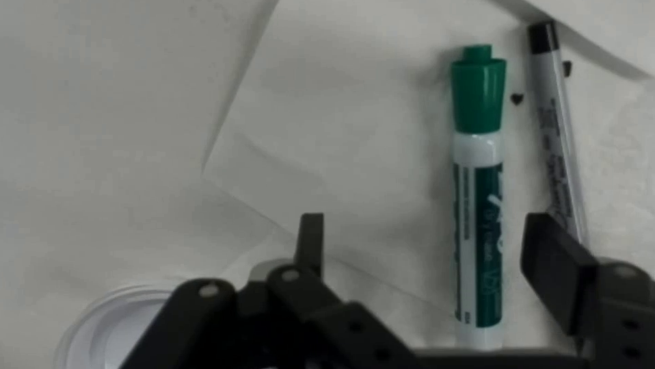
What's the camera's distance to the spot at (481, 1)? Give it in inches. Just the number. 6.6
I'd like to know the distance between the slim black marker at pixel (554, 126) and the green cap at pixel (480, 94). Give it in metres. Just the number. 0.032
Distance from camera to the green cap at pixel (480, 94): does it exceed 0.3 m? no
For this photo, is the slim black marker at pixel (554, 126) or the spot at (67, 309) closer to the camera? slim black marker at pixel (554, 126)
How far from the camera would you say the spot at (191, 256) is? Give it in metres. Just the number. 0.219
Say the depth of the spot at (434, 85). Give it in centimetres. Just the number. 18.0
